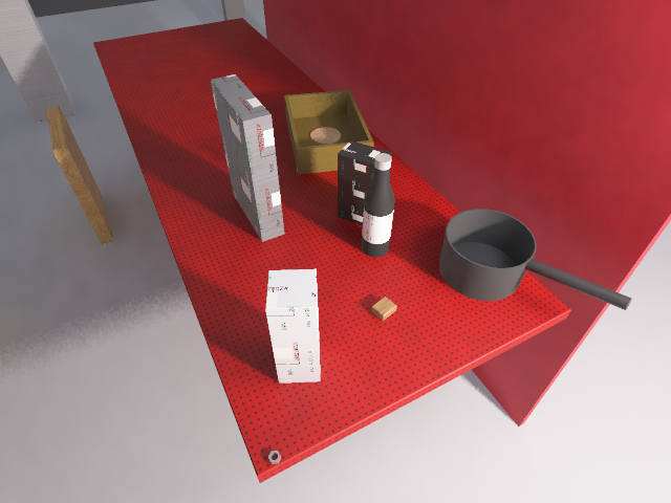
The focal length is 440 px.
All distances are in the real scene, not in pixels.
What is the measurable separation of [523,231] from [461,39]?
0.47 metres

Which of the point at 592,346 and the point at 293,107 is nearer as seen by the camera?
the point at 293,107

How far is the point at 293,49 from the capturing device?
1.90m

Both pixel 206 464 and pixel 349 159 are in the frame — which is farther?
pixel 206 464

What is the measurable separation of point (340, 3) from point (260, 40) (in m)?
0.51

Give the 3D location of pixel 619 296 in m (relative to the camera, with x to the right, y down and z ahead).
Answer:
(0.461, 0.072, 0.714)

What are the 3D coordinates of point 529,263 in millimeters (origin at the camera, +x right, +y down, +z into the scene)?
(356, 22, 806)

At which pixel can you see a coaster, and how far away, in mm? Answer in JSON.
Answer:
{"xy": [325, 135], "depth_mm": 1279}

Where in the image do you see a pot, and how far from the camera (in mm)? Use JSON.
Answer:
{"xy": [501, 249], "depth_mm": 952}

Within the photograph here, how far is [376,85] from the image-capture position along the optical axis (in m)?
1.40

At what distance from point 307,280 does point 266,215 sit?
343 mm

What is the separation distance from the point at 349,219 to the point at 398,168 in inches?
10.06

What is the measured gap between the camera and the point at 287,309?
0.59 metres

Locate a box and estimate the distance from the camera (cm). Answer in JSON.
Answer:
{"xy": [250, 154], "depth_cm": 81.7}

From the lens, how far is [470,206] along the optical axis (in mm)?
1188

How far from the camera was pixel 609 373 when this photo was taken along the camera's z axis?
1459mm

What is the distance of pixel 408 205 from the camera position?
1.07m

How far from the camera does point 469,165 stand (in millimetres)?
1135

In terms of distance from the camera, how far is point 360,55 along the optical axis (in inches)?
56.17

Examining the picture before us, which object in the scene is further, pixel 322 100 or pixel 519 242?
pixel 322 100
